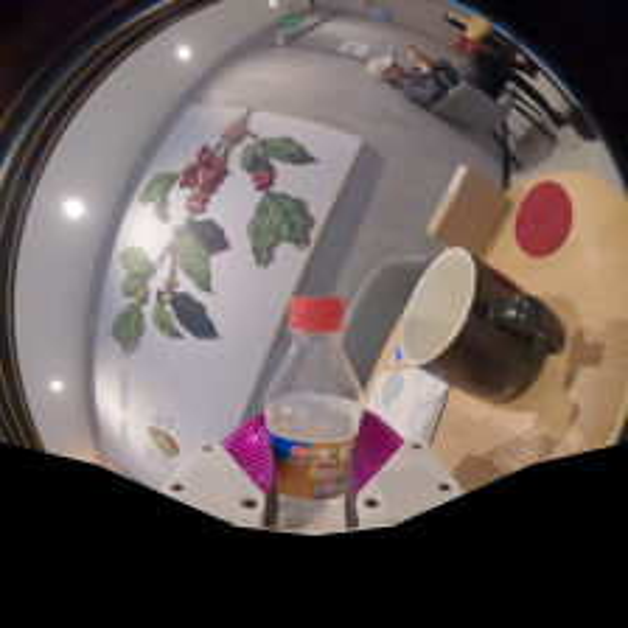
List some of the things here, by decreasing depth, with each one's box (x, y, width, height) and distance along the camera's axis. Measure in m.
1. gray chair: [342, 255, 90, 132], 1.013 m
2. white printed paper: [367, 367, 82, 76], 0.281 m
3. brown cardboard box: [426, 165, 84, 93], 0.220 m
4. black mug: [401, 247, 165, 157], 0.109 m

